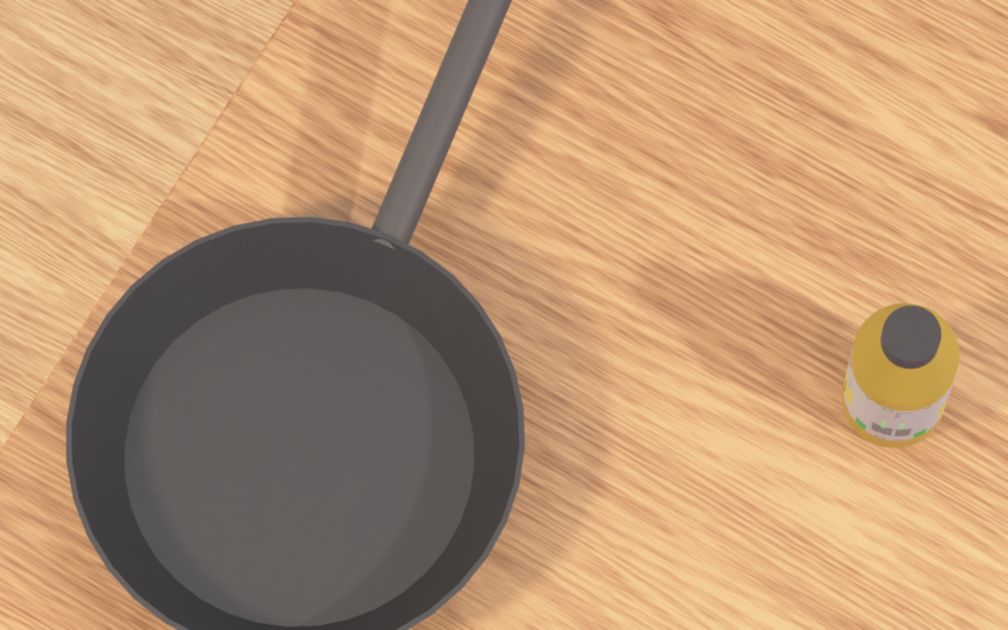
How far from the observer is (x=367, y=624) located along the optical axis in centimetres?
228.5

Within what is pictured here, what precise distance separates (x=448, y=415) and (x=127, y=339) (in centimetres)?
17.5

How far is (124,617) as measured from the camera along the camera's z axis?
2310 millimetres

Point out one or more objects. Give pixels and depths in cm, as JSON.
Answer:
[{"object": "pan", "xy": [304, 412], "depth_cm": 233.8}]

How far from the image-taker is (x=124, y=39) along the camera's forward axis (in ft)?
10.042

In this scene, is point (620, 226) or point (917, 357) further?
point (620, 226)

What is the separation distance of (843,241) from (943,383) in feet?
0.471

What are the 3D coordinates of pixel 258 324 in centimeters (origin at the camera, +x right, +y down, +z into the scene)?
(-13.1, 0.5, 235.2)

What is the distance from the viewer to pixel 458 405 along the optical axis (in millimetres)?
2339

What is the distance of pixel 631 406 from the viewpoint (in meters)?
2.342

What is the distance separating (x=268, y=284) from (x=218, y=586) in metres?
0.166

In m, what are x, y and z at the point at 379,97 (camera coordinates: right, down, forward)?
(-0.068, -0.119, 2.394)

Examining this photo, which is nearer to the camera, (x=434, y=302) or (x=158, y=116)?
(x=434, y=302)

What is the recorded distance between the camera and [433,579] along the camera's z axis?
7.536ft

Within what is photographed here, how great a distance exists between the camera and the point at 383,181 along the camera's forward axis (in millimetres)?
2380

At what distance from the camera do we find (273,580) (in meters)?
2.311

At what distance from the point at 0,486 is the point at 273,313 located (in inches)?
6.77
